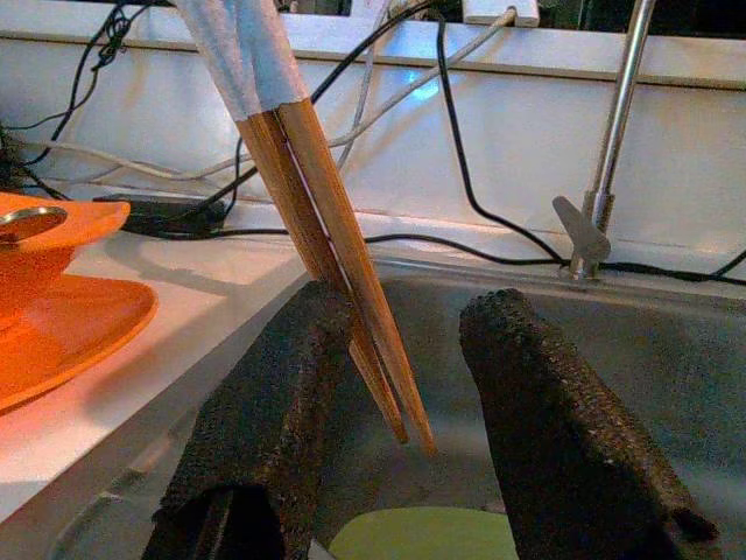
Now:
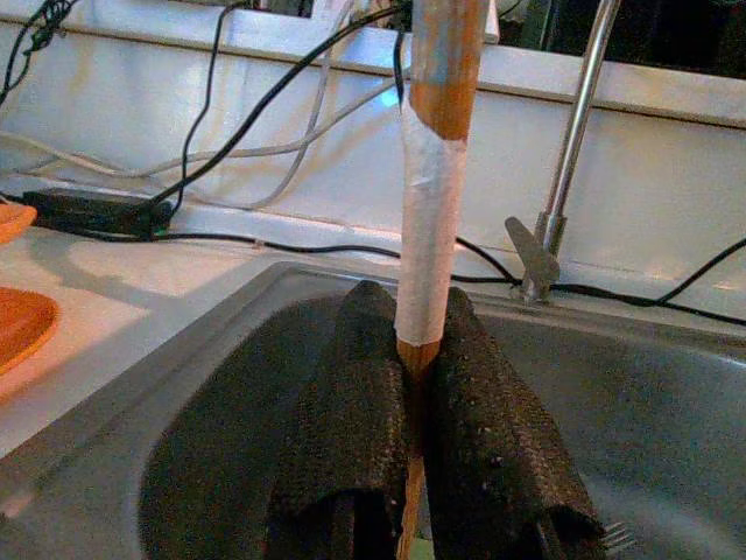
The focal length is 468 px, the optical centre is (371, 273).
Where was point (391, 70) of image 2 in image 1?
[433, 61]
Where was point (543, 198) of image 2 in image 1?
[590, 177]
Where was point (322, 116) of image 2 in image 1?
[367, 110]
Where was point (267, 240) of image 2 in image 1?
hidden
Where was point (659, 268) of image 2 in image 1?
[713, 242]
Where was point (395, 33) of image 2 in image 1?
[436, 24]
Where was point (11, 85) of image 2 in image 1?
[78, 103]
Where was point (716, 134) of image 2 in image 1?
out of view
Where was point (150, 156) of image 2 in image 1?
[205, 159]
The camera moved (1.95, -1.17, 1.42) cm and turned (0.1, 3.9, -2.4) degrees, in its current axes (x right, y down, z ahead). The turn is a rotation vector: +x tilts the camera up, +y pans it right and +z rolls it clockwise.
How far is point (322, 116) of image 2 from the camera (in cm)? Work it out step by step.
Same point in image 1: (367, 110)
Lens distortion: small
With the camera's turn undone = (367, 110) rotated by (-0.1, -3.9, 2.4) degrees = (342, 110)
Parallax in x = 342 - 322 = 20 px
Pixels from centre = 342 - 371 = -29 px
Depth = (focal length * move right - pixels from centre * move ahead) / parallax = (468 * 1.95 - (-29) * 1.42) / 20 = (912.6 - (-41.18)) / 20 = 953.78 / 20 = 47.7 cm
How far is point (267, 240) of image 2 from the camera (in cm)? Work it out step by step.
Same point in image 1: hidden, so can't triangulate
Estimated depth: about 52.3 cm
